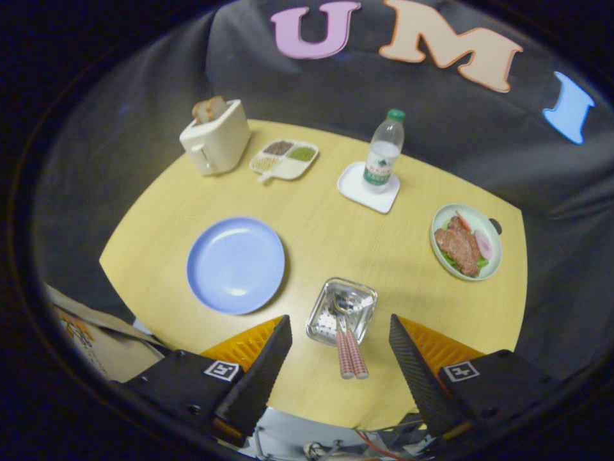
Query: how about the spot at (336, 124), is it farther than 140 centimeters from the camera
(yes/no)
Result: no
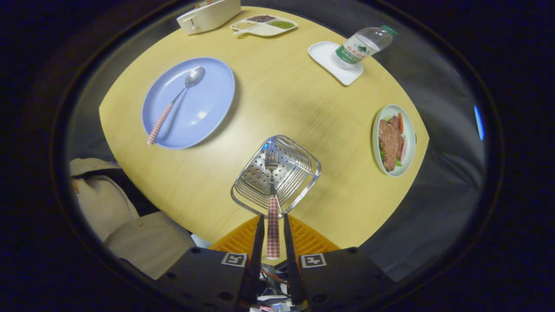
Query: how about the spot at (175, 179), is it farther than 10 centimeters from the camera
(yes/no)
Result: yes
